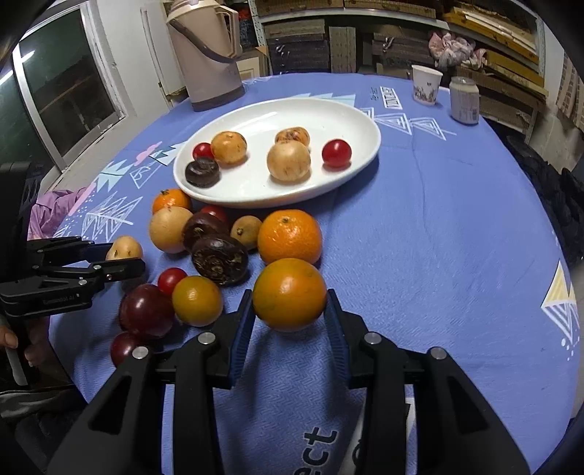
1. Which would a tape measure from the camera show a smaller reading for, the white paper cup or the pale yellow round fruit at 288,157?
A: the pale yellow round fruit
B: the white paper cup
A
2. Which way should the wrist camera pan, right or left, to bring the blue patterned cloth at 441,243 to the middle of the image?
A: left
B: right
B
3. If detections are sorted by top-left-origin y in descending order, which comes first, the beige thermos jug or the pale yellow round fruit at 288,157?
A: the pale yellow round fruit
B: the beige thermos jug
A
4. Which way would a fan aimed from the dark brown wrinkled fruit at 219,258 at the white paper cup push the air, left or right as seen by the camera?
A: right
B: left
A
5. If the dark brown wrinkled fruit at 219,258 were turned to face away from the white paper cup, which way would it face in the image, right or left?
A: left
B: right
A
